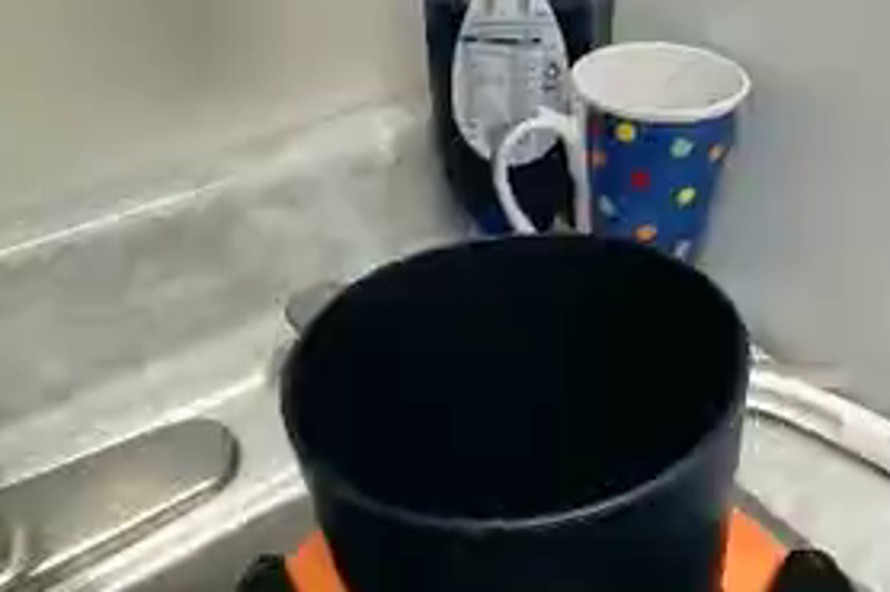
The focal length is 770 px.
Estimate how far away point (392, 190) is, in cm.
46.7
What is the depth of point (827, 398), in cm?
39.0
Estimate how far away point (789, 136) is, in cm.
38.9
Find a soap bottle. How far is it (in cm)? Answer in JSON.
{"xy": [507, 1], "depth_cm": 37.8}
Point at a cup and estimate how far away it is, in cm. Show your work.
Pixel: (648, 136)
Endpoints: (515, 124), (724, 158)
Span in pixels = sqrt((724 - 515)^2 + (158 - 124)^2) = 212 px
Physical span ≈ 10.3 cm
Distance = focal length * physical span / span in pixels = 770 * 10.3 / 212 = 37.4 cm
